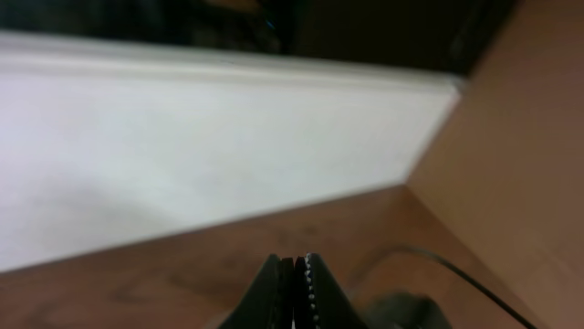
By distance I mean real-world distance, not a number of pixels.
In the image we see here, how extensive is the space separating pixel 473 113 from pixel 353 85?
1.468ft

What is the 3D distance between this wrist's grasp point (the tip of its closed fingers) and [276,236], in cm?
62.8

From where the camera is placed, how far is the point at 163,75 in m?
0.407

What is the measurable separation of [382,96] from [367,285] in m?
0.436

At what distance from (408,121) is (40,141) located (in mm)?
783

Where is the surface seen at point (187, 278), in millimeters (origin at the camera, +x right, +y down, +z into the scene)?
(-204, 217, 565)

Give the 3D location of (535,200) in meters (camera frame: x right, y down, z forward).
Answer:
(0.604, 0.090, 0.735)

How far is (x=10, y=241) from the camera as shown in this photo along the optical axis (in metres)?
0.454

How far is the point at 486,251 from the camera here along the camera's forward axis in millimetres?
849

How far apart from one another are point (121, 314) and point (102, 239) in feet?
0.465

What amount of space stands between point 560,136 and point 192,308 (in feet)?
2.872

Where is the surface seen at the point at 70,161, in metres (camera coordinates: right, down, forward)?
(-0.320, -0.005, 0.421)

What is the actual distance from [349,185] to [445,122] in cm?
36.1

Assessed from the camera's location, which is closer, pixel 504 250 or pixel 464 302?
pixel 464 302

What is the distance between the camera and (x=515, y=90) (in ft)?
2.451

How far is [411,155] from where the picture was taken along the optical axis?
96.3cm

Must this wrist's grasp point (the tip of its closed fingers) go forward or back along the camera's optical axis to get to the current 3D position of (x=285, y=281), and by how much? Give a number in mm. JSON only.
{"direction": "back", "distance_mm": 17}

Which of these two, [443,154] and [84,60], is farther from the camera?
[443,154]

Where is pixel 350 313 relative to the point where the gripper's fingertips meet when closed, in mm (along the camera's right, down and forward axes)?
(12, -4, -35)

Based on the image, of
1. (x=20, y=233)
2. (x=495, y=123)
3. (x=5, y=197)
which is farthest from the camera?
(x=495, y=123)

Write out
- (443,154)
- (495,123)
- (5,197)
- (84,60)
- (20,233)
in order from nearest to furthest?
1. (84,60)
2. (5,197)
3. (20,233)
4. (495,123)
5. (443,154)

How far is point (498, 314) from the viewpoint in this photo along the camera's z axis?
0.721 meters

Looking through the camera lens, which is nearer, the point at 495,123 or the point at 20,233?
the point at 20,233

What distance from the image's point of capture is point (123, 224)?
0.544 meters

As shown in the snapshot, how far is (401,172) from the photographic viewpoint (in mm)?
1011

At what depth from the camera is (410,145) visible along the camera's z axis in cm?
91.6

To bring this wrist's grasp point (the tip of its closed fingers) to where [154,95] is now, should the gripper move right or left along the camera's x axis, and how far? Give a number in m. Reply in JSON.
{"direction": "left", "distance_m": 0.198}
